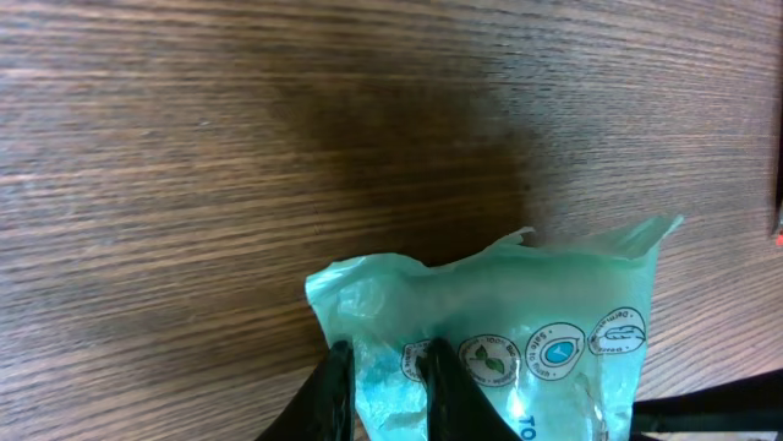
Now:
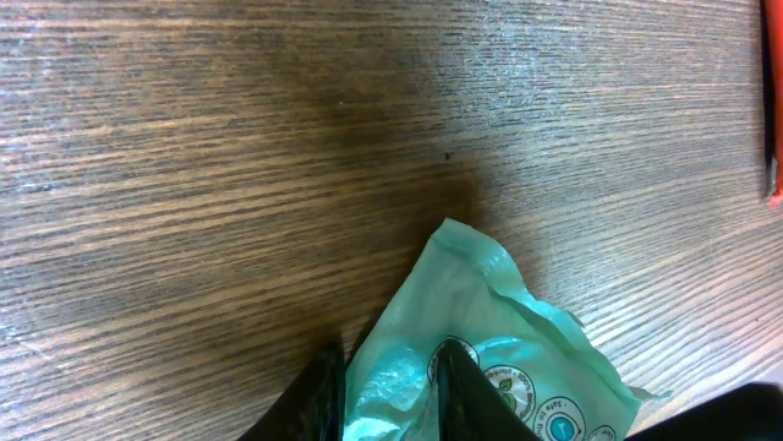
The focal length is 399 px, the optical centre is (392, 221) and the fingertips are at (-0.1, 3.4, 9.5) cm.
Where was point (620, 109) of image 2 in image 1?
[663, 154]
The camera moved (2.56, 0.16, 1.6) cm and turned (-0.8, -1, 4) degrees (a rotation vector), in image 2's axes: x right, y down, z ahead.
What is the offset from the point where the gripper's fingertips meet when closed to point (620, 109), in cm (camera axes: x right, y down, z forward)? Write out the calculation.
Match in image 1: (663, 154)
Lens distortion: small
Without the rotation = (663, 154) rotated by (0.8, 1, -4) degrees = (668, 128)
Shift in x = 668 - 620 = 48 px
Pixels from centre = 668 - 392 = 276 px
Depth = (focal length × move right - pixels from centre × move ahead) / shift = (399 × 2.56 - 276 × 1.6) / 48 = (1021.44 - 441.6) / 48 = 579.84 / 48 = 12.1 cm
Right of the camera = (x - centre x) × depth / focal length = (620 - 392) × 12.1 / 399 = 6.9 cm
Down from the camera = (y - centre y) × depth / focal length = (109 - 221) × 12.1 / 399 = -3.4 cm
From the fingertips = (right, down, depth) - fingertips = (6.9, -3.4, 12.1) - (-0.1, 3.4, 9.5) = (7.0, -6.8, 2.6) cm
Between the fingers? no
